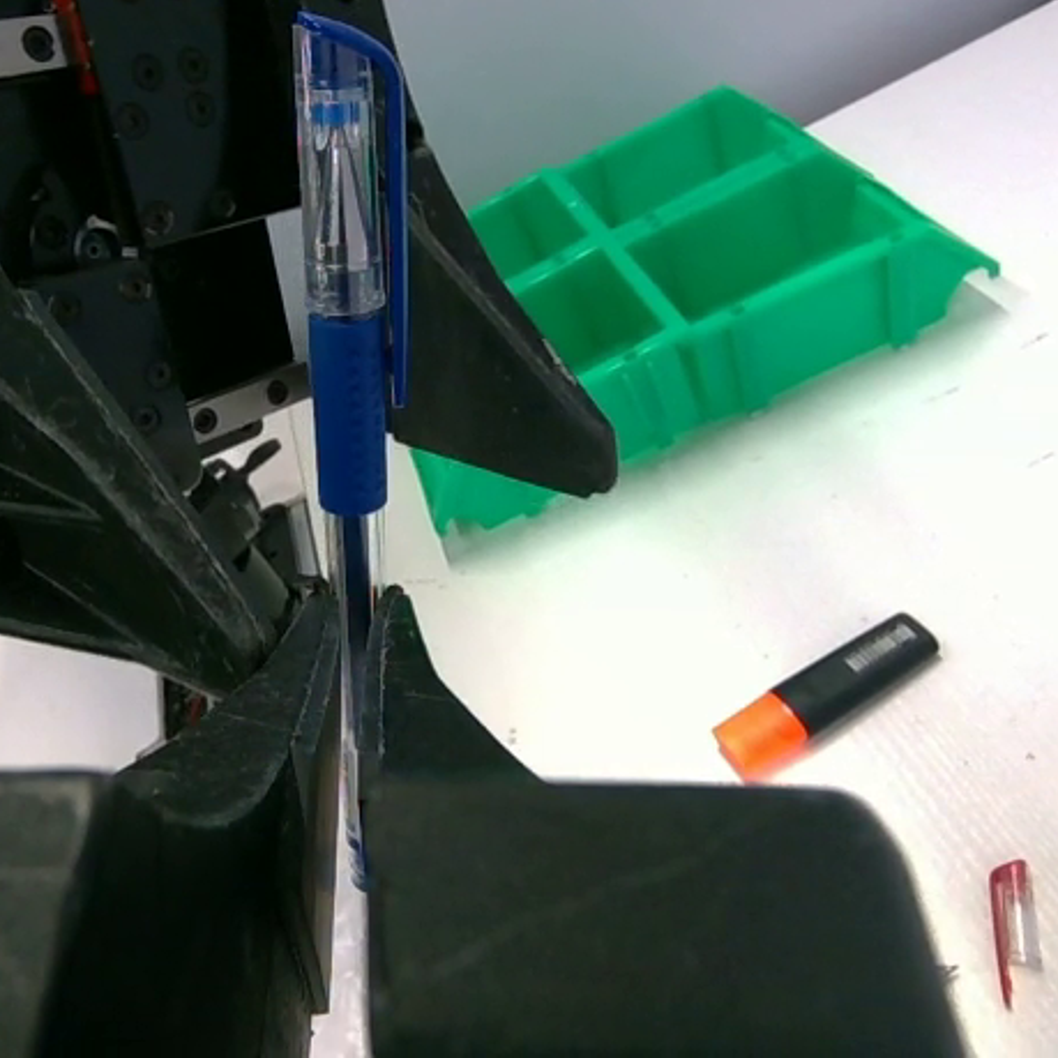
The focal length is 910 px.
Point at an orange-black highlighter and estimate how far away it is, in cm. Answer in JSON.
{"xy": [826, 694], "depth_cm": 39.7}
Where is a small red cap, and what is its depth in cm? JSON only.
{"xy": [1010, 916], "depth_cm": 32.8}
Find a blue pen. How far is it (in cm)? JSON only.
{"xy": [351, 277], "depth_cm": 11.7}
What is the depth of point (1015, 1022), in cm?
31.0
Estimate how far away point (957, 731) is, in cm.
37.8
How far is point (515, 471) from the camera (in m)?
0.174
